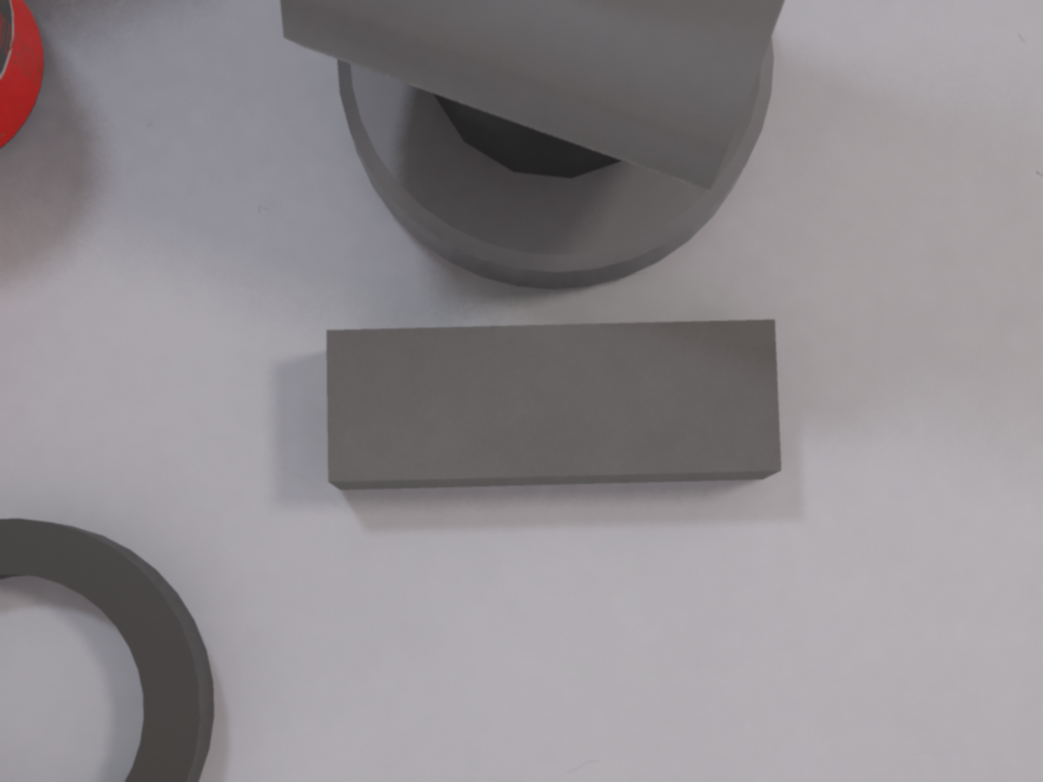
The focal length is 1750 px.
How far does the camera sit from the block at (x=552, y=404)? 47.8 cm
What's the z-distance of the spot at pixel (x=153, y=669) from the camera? 47.9 cm
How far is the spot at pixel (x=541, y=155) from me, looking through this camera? 46.4 cm
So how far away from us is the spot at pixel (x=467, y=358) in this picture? 47.9 cm
